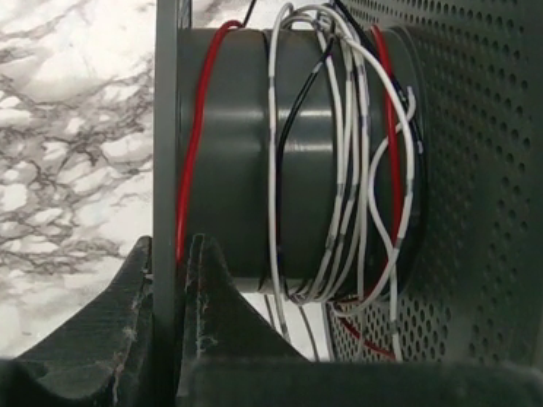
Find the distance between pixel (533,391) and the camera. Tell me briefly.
Around 0.036 meters.
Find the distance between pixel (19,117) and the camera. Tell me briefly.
Around 0.462 meters.
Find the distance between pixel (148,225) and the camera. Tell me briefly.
Around 0.423 meters.
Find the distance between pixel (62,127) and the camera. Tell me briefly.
Around 0.456 meters.
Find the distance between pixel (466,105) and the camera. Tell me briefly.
Around 0.135 meters.
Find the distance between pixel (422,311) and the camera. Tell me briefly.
Around 0.155 meters.
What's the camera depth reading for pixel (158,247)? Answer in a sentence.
The depth is 0.100 meters.
